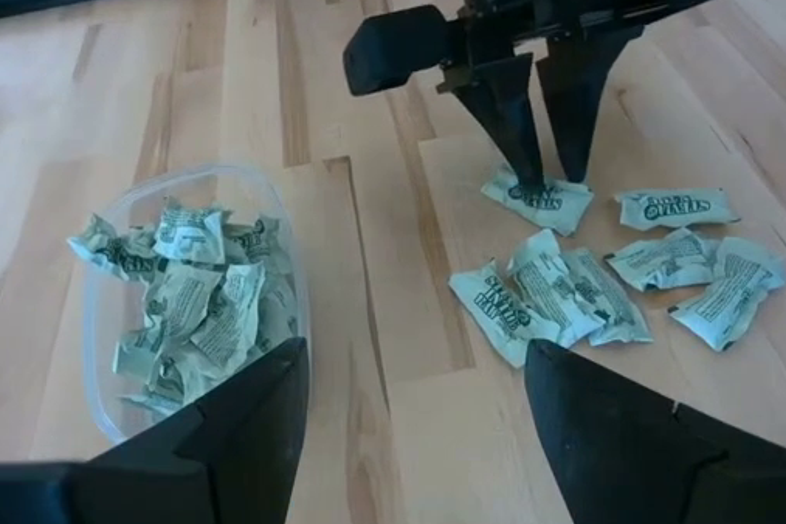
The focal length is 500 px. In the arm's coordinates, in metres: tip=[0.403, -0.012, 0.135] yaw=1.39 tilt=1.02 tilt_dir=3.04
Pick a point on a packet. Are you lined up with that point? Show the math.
Packet: at (653, 206)
Spot straight below the gripper: (438, 504)
Error right in the picture ≈ 0.123 m
Error up in the picture ≈ 0.136 m
Picture right, in the arm's axes = (cos(yaw), sin(yaw)) = (cos(1.39), sin(1.39)) = (0.180, 0.984)
Picture up, in the arm's axes = (-sin(yaw), cos(yaw)) = (-0.984, 0.180)
Move = error right × picture right + error up × picture up = 0.123 × (0.180, 0.984) + 0.136 × (-0.984, 0.180) = (-0.112, 0.146) m
Target = tip + move = (0.403, -0.012) + (-0.112, 0.146) = (0.291, 0.134) m
Distance to move = √((-0.112)² + 0.146²) = 0.184 m
Lined up (within 0.02 m)? 0.184 ≥ 0.02, so no
